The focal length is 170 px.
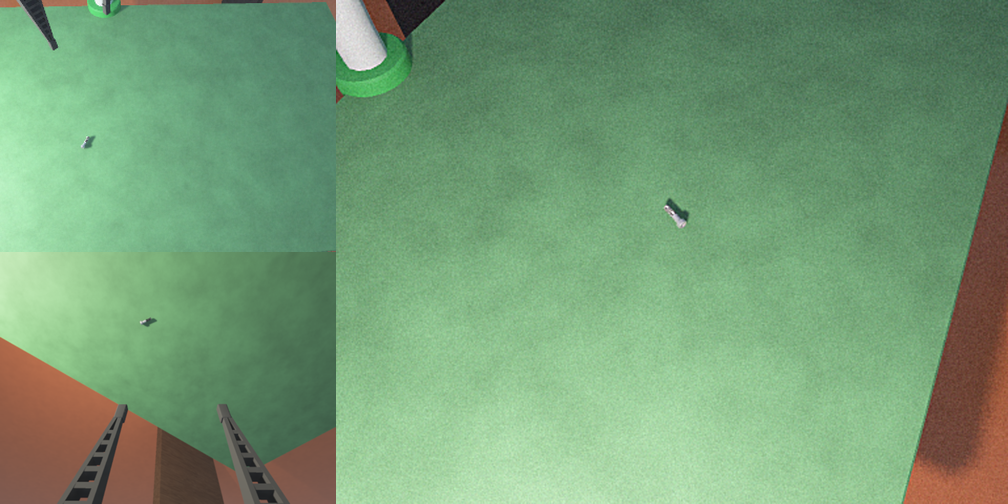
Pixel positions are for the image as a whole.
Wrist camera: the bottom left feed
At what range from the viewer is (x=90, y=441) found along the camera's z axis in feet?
6.245

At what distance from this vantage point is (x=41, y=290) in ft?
1.204

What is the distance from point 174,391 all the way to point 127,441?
1.622 metres

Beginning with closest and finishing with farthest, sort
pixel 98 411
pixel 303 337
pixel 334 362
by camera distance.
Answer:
pixel 303 337, pixel 334 362, pixel 98 411

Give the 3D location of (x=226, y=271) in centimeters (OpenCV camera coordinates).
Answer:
(12.0, -21.7, 35.1)

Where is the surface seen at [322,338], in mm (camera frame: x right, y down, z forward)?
(381, -97, 425)

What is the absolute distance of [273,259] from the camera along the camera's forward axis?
0.340 metres

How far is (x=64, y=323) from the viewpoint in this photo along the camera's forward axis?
40.3 centimetres

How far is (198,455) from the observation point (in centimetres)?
166.4

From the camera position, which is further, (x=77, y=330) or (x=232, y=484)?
(x=232, y=484)

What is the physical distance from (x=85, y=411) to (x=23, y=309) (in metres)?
1.448

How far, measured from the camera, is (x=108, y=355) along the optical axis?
0.446 meters

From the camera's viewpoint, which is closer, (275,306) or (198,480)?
(275,306)

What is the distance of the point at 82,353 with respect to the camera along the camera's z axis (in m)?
0.443

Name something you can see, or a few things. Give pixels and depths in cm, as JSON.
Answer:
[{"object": "bolt", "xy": [145, 321], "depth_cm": 39.4}]

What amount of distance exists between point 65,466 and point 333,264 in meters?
2.749

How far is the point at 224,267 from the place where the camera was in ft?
1.136

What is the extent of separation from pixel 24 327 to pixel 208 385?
19.15 inches
